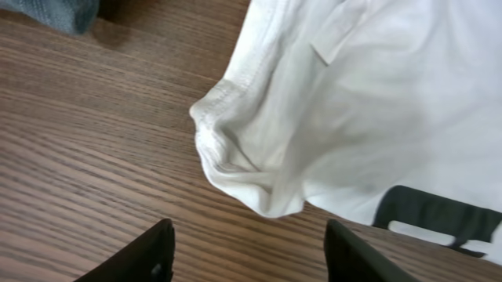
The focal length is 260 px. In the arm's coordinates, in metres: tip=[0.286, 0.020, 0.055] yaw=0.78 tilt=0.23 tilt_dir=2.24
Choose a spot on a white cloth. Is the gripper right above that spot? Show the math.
White cloth: at (349, 110)
Going straight down, the gripper lands at: (247, 175)
Gap right in the image: about 0.063 m
Gap up in the image: about 0.039 m
Image right, in the arm's axes = (cos(yaw), sin(yaw)) = (cos(0.78), sin(0.78)) = (0.711, 0.703)
Image up, in the arm's axes = (-sin(yaw), cos(yaw)) = (-0.703, 0.711)
Move = gap right * image right + gap up * image up = 0.063 * (0.711, 0.703) + 0.039 * (-0.703, 0.711) = (0.017, 0.072) m
Target = tip + move = (0.286, 0.020) + (0.017, 0.072) = (0.303, 0.092) m
Distance to move = sqrt(0.017^2 + 0.072^2) = 0.074 m
Lined up (within 0.02 m)? 0.074 >= 0.02, so no
